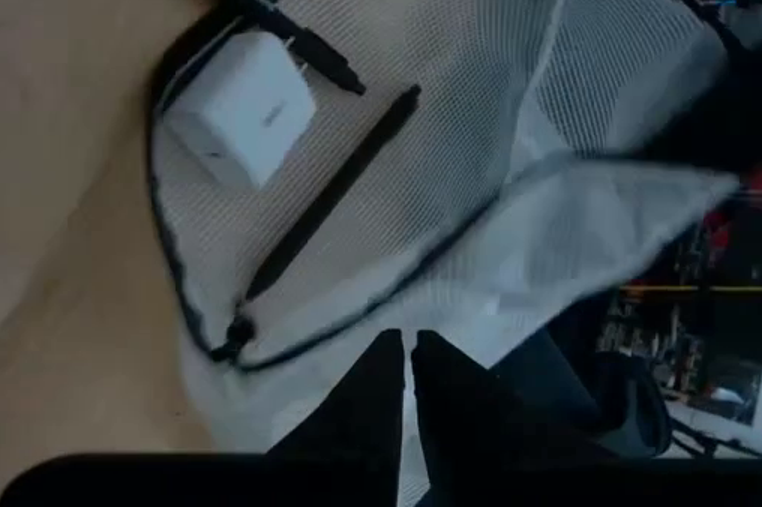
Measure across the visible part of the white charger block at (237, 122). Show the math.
Real size: about 5.5 cm
Edge pixels: (202, 162), (292, 60)
Apparent size = sqrt((292 - 202)^2 + (162 - 60)^2) = 136 px
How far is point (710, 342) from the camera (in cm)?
205.4
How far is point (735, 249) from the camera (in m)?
2.083
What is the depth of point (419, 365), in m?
0.088
